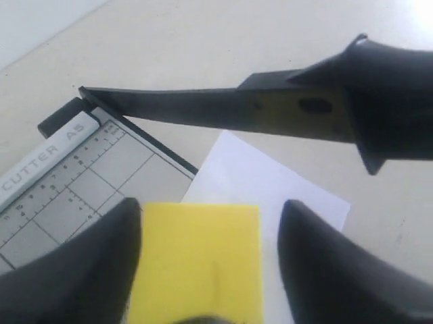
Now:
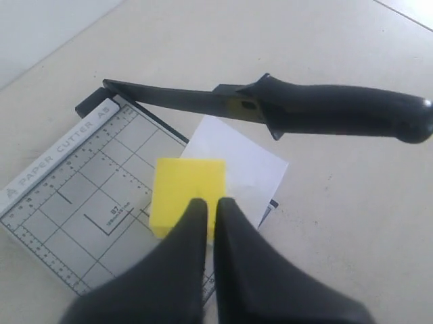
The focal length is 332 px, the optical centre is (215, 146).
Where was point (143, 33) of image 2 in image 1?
[138, 32]
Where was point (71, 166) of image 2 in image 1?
[22, 212]
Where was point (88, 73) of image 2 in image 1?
[65, 81]
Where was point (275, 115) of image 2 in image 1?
[388, 121]
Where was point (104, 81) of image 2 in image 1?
[81, 89]
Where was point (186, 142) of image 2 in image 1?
[194, 172]
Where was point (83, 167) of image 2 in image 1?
[40, 213]
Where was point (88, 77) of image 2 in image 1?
[65, 87]
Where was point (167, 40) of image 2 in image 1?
[168, 40]
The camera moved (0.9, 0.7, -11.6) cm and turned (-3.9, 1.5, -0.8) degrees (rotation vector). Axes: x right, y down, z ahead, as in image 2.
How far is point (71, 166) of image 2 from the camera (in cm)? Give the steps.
Match in image 1: (22, 212)
Lens distortion: small
Corrected for the turn = (22, 212) rotated by (3.9, -1.5, 0.8) degrees = (12, 187)
Shift in x = 12 - 71 = -59 px
Pixels from centre = 12 - 215 = -203 px
Depth = (focal length * move right - pixels from centre * move ahead) / shift = (332 * 0.9 - (-203) * (-11.6)) / (-59) = (298.8 - 2354.8) / (-59) = -2056 / (-59) = 34.8 cm
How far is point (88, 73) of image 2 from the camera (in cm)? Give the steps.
Match in image 1: (65, 81)
Lens distortion: small
Corrected for the turn = (65, 81) rotated by (3.9, -1.5, 0.8) degrees = (53, 54)
Shift in x = 53 - 88 = -35 px
Pixels from centre = 53 - 215 = -162 px
Depth = (focal length * move right - pixels from centre * move ahead) / shift = (332 * 0.9 - (-162) * (-11.6)) / (-35) = (298.8 - 1879.2) / (-35) = -1580.4 / (-35) = 45.2 cm
